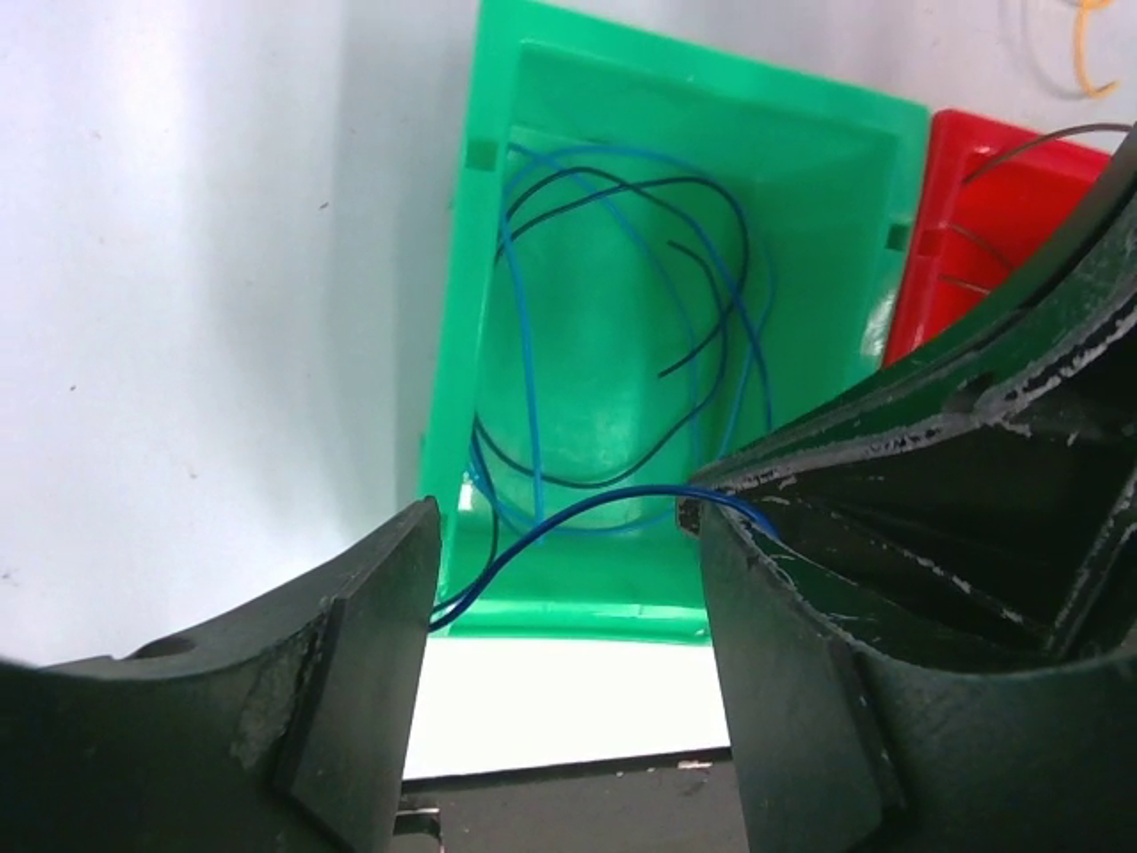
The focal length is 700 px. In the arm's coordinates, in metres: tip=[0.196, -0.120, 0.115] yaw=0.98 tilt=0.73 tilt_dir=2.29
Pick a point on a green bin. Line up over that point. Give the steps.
Green bin: pixel (819, 159)
Spot straight below the gripper: (503, 432)
Error right in the picture: about 0.090 m
Error up in the picture: about 0.087 m
Picture right, in the arm's axes = (cos(yaw), sin(yaw)) = (cos(0.98), sin(0.98)) = (0.557, 0.830)
Picture up, in the arm's axes = (-sin(yaw), cos(yaw)) = (-0.830, 0.557)
Move = error right * picture right + error up * picture up = 0.090 * (0.557, 0.830) + 0.087 * (-0.830, 0.557) = (-0.022, 0.123) m
Goal = tip + move = (0.196, -0.120) + (-0.022, 0.123) = (0.174, 0.003) m
Length of the move = sqrt((-0.022)^2 + 0.123^2) = 0.125 m
Lined up to begin with (within 0.02 m)? 0.125 >= 0.02, so no
